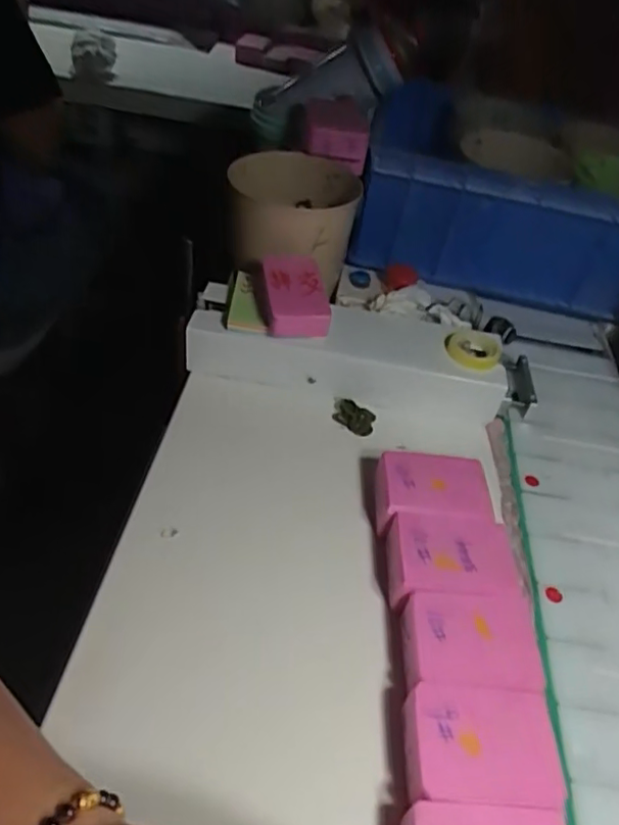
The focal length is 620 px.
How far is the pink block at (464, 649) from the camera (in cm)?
34.5
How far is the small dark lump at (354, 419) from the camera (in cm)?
49.1
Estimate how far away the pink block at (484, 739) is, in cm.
30.6
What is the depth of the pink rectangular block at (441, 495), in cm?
42.1
